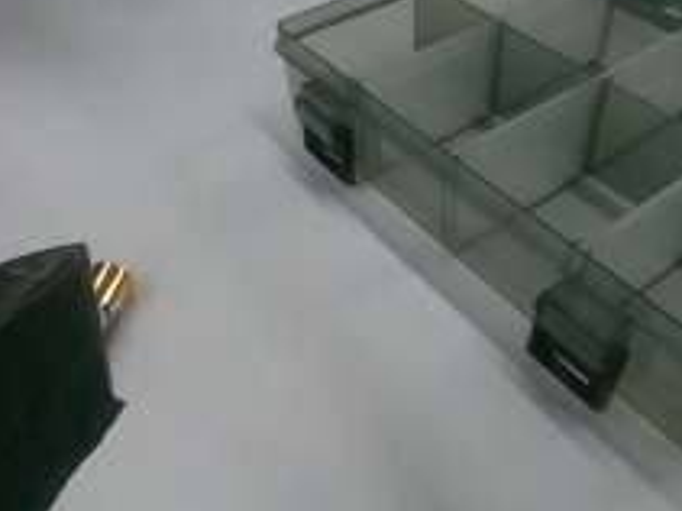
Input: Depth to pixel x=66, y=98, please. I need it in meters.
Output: The distance from the camera to pixel x=66, y=98 is 0.309 m.
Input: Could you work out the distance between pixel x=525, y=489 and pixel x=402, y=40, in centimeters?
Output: The straight-line distance between pixel x=525, y=489 and pixel x=402, y=40 is 19.0 cm.
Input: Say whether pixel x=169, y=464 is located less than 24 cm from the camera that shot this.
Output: yes
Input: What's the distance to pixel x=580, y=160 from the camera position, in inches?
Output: Measured from the camera, pixel x=580, y=160 is 9.4 in away.
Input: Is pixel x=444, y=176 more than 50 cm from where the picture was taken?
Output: no
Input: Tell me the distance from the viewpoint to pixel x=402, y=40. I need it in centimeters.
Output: From the viewpoint of this photo, pixel x=402, y=40 is 29.1 cm away.
